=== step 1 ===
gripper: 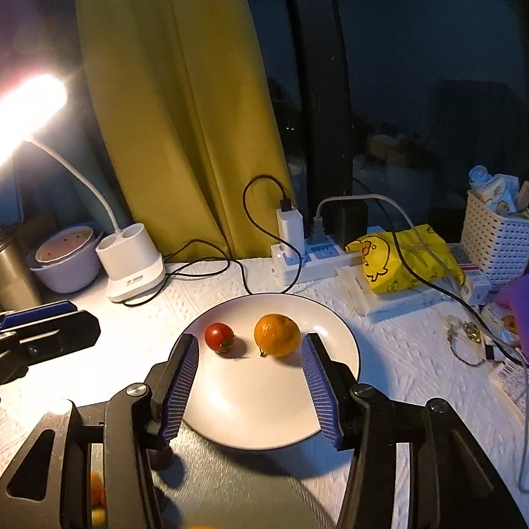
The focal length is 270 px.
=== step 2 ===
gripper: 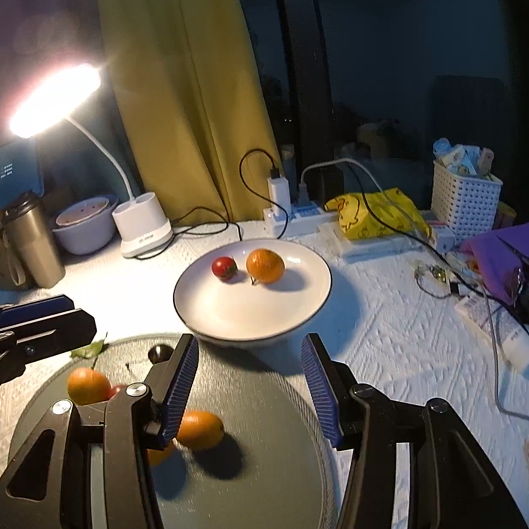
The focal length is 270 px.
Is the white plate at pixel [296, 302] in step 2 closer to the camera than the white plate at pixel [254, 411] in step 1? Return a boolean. False
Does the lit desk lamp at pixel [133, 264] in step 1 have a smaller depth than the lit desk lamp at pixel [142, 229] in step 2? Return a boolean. True
